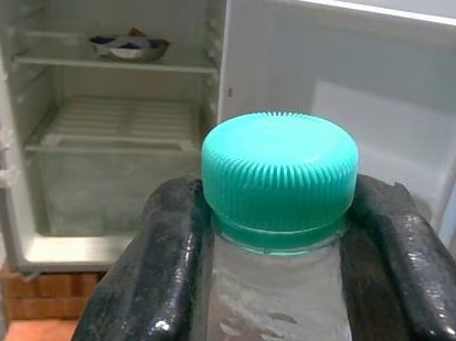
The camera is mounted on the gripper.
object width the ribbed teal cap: 1.1in.
